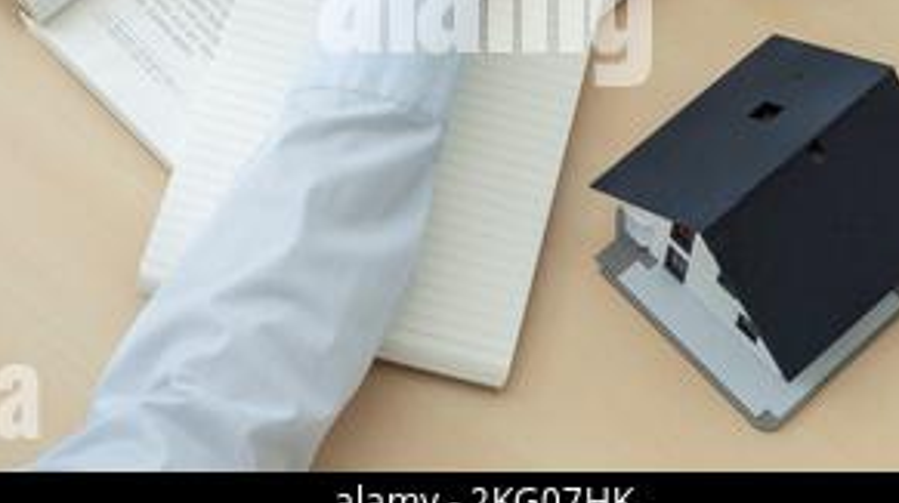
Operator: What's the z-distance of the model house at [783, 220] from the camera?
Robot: 43.1 inches
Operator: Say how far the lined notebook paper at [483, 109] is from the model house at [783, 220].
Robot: 7.2 inches
